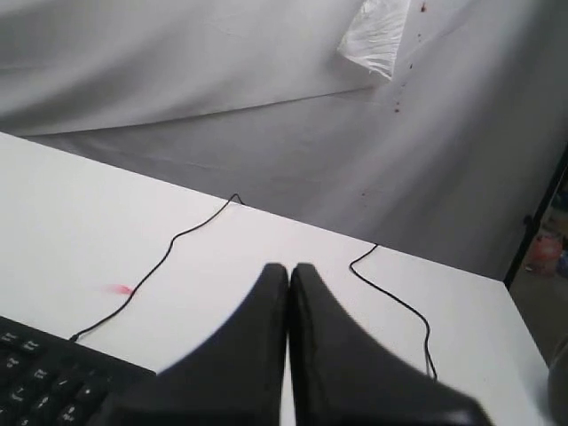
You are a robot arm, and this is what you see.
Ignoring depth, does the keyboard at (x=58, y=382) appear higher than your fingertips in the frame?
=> no
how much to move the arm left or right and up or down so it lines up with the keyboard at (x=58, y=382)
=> left 15.9 centimeters, down 15.9 centimeters
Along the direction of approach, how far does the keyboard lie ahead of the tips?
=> 14.7 centimeters
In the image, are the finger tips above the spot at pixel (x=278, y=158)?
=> no
